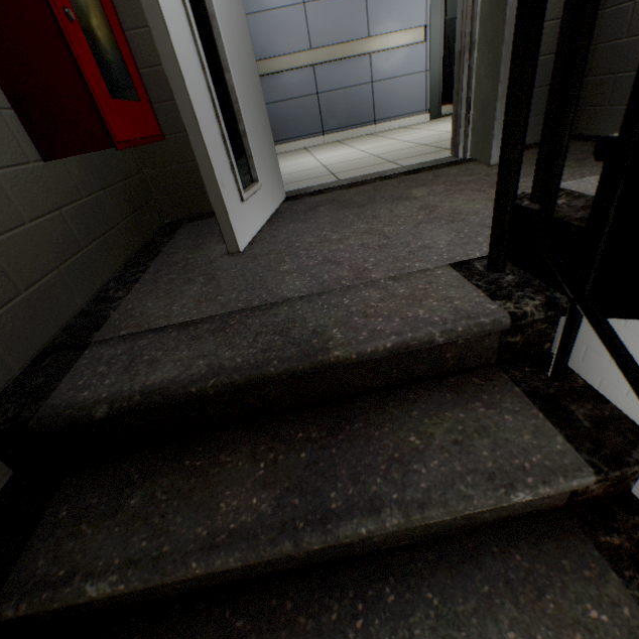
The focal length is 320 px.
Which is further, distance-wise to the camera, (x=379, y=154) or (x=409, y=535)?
(x=379, y=154)

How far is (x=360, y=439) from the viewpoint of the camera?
2.52 ft

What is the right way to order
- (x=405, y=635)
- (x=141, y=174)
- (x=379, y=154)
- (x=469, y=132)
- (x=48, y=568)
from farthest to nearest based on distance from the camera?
(x=379, y=154)
(x=469, y=132)
(x=141, y=174)
(x=48, y=568)
(x=405, y=635)

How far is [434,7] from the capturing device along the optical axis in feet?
14.2

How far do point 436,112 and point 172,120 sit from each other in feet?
14.8

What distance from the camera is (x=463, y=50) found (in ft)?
6.64

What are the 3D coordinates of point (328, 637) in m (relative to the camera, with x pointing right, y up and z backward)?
(0.02, -0.61, -0.62)

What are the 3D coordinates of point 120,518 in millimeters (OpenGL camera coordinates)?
(-437, -437, -709)

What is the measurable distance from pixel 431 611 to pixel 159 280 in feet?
4.52

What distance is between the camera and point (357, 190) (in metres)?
2.08

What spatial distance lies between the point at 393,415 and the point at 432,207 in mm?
1132

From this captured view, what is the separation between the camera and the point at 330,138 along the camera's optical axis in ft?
16.4

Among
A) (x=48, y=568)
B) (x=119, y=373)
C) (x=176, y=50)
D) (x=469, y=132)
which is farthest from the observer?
(x=469, y=132)

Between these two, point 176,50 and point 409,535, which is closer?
point 409,535

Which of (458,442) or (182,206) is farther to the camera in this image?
(182,206)

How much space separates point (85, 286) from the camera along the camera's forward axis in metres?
1.31

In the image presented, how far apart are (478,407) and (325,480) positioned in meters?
0.41

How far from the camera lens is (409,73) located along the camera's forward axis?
4698mm

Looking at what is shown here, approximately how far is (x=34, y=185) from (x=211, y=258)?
2.14 ft

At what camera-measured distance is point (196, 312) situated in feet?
3.51

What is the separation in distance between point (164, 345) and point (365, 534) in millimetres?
711

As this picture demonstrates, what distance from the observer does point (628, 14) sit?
1839 millimetres

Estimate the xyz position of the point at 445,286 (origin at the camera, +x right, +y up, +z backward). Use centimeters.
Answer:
(37, 10, -94)
